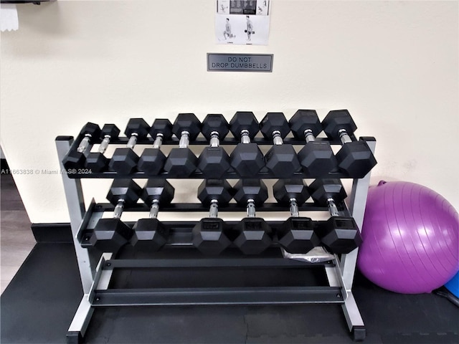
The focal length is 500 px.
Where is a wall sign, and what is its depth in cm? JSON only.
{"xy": [239, 62], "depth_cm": 198.8}
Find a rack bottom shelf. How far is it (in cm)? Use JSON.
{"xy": [219, 295], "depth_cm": 206.0}
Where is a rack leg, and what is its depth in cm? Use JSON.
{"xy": [74, 212], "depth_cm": 187.5}
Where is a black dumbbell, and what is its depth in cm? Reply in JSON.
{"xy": [212, 224], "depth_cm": 179.6}
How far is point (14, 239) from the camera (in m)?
2.418
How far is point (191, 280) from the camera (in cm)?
217.6
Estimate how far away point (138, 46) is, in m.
1.955
